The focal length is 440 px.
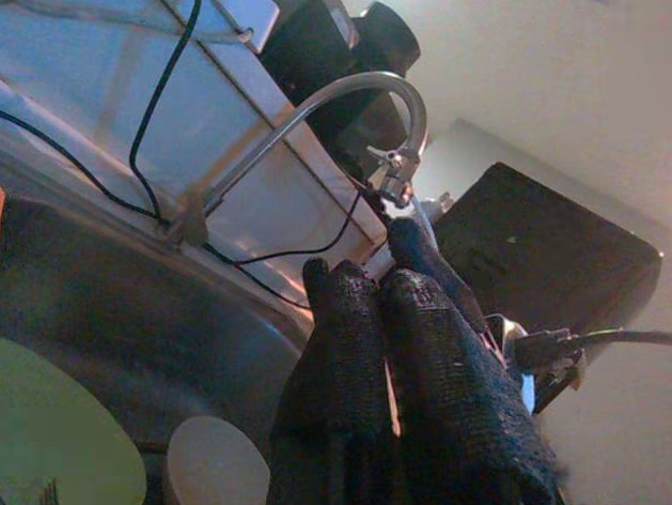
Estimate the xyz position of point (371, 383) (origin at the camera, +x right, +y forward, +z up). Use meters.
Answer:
(0.005, 0.062, -0.019)

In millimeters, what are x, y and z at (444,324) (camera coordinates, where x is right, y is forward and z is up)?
(18, 70, -12)

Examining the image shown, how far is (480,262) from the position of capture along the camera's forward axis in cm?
60.9

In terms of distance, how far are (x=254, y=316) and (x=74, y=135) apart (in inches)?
12.85

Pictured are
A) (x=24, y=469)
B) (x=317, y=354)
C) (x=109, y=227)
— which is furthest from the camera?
(x=109, y=227)

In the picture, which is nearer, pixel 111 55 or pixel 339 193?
pixel 111 55

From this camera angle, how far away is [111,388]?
1.559 feet

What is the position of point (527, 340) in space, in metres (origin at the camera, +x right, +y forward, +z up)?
(0.099, 0.222, -0.046)

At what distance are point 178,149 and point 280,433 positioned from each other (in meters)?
0.510

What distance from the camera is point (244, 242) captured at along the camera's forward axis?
63.5 centimetres

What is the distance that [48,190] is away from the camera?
401 mm

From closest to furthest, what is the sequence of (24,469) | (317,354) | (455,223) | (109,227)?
1. (317,354)
2. (24,469)
3. (109,227)
4. (455,223)

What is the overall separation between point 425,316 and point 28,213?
43.8cm

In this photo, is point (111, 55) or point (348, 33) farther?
point (348, 33)

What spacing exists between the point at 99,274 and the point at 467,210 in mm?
495

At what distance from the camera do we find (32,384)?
0.402 metres

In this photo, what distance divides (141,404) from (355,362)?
0.509 meters

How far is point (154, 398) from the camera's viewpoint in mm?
514

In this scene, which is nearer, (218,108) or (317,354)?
(317,354)

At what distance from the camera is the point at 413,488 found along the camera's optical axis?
5.8 cm

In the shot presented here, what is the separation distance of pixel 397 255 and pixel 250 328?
0.492m

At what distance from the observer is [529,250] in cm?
60.0

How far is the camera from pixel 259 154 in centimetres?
50.1
